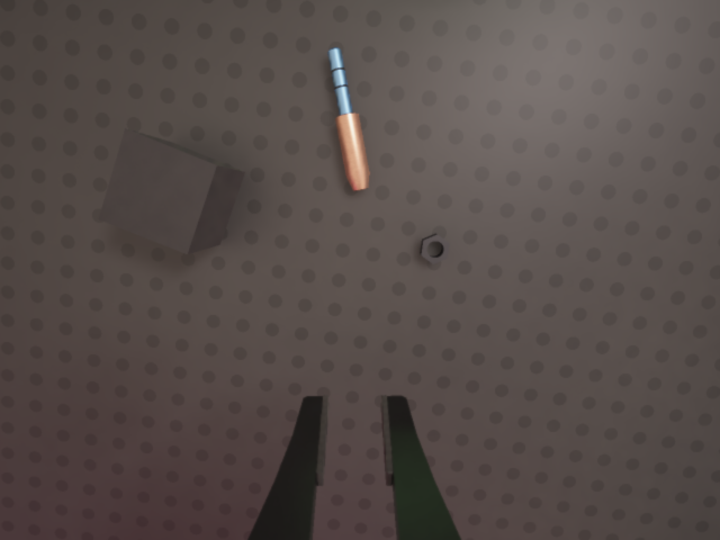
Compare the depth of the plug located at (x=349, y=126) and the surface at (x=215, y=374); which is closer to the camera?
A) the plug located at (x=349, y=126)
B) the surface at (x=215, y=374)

A) the plug located at (x=349, y=126)

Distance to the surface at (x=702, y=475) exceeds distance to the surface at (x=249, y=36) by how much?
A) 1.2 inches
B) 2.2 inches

A) 1.2 inches

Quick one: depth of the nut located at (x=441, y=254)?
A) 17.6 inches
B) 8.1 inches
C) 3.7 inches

B) 8.1 inches

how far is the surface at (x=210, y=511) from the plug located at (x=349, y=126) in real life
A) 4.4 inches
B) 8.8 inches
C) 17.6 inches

B) 8.8 inches

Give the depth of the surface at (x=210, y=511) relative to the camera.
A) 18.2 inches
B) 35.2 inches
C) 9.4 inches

C) 9.4 inches

